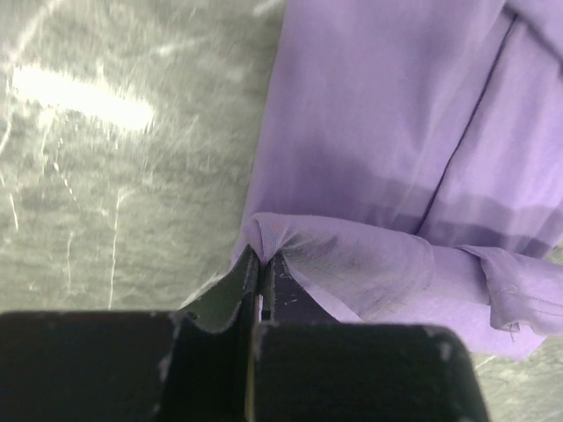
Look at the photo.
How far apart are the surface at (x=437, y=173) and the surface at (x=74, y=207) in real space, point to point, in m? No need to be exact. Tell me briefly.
~0.20 metres
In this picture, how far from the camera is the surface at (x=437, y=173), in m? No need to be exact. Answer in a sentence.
I'd say 0.20 metres.
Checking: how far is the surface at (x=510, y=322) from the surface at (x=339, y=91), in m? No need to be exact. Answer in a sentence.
It comes to 0.15 metres.
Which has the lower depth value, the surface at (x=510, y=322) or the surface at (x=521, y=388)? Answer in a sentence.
The surface at (x=510, y=322) is closer to the camera.
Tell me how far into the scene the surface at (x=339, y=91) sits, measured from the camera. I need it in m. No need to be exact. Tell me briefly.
Depth: 0.16 metres.
